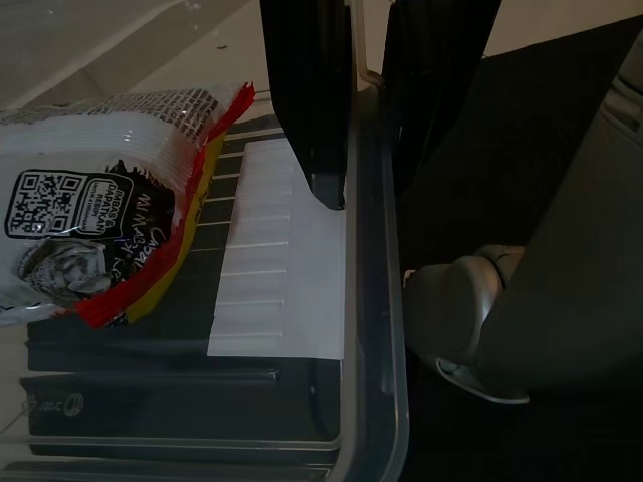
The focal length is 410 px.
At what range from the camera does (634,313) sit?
169mm

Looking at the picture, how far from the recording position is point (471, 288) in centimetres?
27.8

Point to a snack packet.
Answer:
(101, 191)
